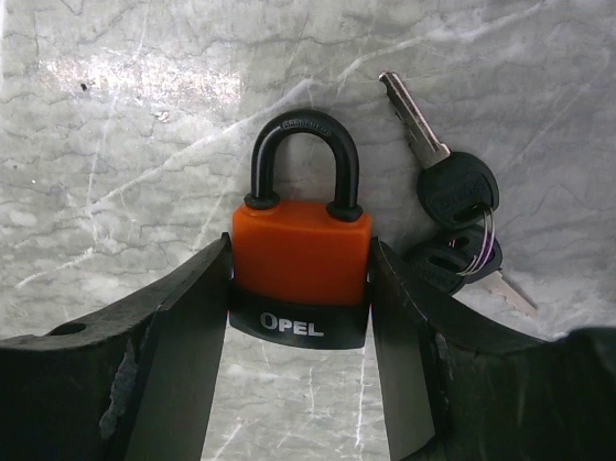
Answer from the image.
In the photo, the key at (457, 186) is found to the right of the gripper.
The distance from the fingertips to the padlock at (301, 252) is 0.023m.
